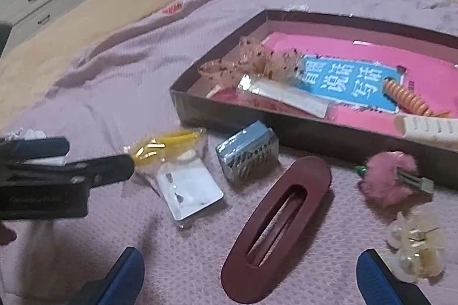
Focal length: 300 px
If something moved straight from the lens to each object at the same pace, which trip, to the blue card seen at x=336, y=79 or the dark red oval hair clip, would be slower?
the blue card
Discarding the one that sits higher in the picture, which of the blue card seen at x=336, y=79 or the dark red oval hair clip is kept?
the dark red oval hair clip
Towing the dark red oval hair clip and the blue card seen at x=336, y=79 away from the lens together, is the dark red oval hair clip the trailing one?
yes
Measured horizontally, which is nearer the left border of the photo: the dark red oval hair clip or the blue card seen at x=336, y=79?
the dark red oval hair clip
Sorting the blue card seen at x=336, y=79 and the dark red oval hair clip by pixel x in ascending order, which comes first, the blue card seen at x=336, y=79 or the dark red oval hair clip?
the dark red oval hair clip
